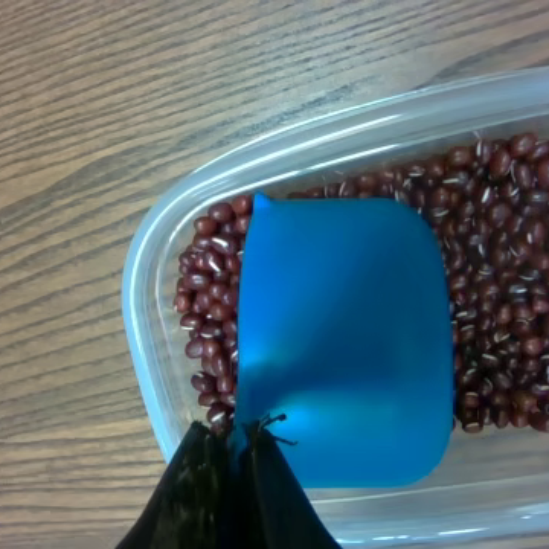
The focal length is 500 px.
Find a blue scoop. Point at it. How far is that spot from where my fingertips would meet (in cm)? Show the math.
Where the fingertips would meet: pixel (240, 453), depth ≈ 9.5 cm
Blue scoop: pixel (345, 328), depth ≈ 10.8 cm
Forward = object depth − fingertip depth = 10.8 − 9.5 = 1.3 cm
Right of the fingertips ≈ 2.3 cm
Down from the fingertips ≈ -2.2 cm
Total distance = √(forward² + right² + down²) = √(1.3² + 2.3² + (-2.2)²) = 3.4 cm
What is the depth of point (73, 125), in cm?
21.5
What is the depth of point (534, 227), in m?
0.145
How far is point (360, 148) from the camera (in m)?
0.129
